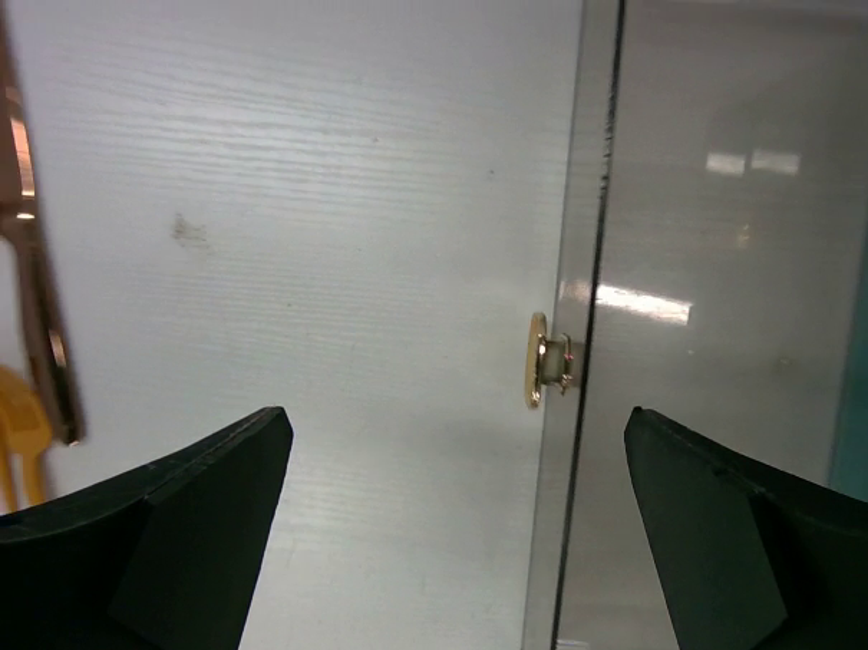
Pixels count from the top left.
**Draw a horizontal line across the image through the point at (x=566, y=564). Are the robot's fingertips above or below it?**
Above.

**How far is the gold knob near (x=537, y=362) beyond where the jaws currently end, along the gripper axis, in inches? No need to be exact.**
3 inches.

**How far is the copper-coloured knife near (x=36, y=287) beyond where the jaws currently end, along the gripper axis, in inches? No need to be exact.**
4 inches.

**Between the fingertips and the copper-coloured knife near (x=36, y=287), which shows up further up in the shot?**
The copper-coloured knife near (x=36, y=287).

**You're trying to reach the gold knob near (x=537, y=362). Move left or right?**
Right.

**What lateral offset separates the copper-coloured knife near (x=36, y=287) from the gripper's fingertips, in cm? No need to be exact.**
19 centimeters to the left.

